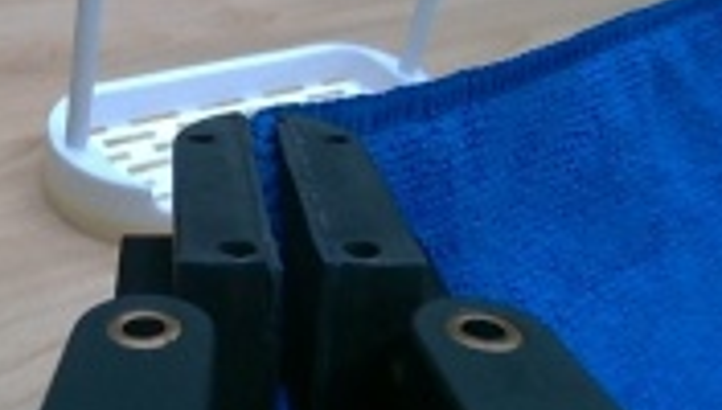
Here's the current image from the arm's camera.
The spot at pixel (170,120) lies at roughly 13.2 inches from the camera.
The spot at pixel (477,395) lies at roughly 2.6 inches from the camera.
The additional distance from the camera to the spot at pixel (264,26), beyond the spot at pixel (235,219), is 14.4 inches.
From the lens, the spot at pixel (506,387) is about 2.7 inches away.
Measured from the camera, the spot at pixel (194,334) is 2.7 inches away.
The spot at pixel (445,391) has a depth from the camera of 2.7 inches.
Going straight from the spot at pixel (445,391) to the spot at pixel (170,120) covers 11.1 inches.
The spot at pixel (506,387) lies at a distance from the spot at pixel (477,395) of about 0.1 inches.
